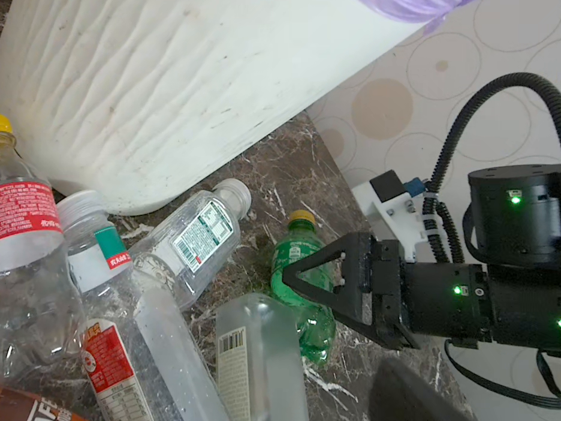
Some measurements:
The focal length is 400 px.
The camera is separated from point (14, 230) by 199 millimetres.
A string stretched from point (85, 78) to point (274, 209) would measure 343 millimetres.
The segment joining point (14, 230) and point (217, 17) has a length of 156 millimetres.
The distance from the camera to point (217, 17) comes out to 191 millimetres.
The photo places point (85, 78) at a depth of 222 millimetres.
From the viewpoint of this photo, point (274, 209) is 540 millimetres away.
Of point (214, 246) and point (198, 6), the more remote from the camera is point (214, 246).
